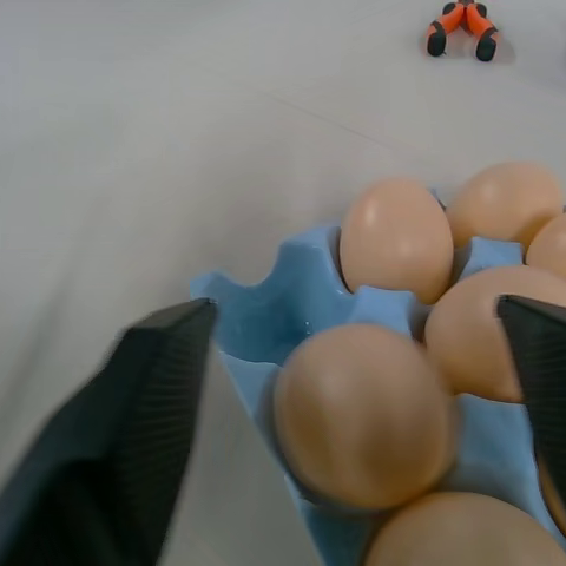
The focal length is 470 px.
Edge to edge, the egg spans 4cm.
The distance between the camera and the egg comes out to 11cm.
